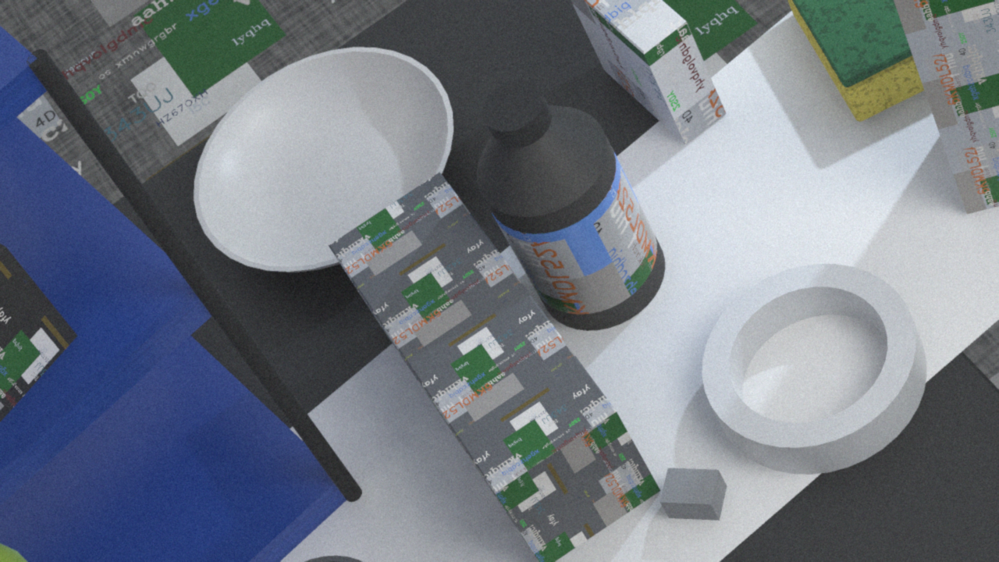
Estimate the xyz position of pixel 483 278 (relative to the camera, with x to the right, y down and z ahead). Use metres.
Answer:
(-0.008, -0.001, 1.321)

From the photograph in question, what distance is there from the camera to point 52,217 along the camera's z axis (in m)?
1.286

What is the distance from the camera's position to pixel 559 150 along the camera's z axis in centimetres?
129.2

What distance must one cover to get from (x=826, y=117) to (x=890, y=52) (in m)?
0.054

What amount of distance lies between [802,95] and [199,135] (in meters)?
1.325

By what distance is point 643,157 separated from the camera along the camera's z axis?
1428 millimetres

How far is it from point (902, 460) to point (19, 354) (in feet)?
1.323

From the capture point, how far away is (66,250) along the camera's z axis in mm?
1271

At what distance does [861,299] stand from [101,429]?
400mm

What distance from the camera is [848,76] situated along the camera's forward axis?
4.485 feet

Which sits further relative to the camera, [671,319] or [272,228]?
[272,228]

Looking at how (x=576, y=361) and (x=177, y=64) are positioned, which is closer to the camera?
(x=576, y=361)

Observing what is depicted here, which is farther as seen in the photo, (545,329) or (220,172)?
(220,172)

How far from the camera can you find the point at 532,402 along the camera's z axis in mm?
1269

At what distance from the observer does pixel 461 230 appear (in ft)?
4.406

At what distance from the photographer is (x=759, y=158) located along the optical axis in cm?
140.1

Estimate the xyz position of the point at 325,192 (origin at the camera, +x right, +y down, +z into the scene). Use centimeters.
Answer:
(-9.4, -4.8, 148.3)
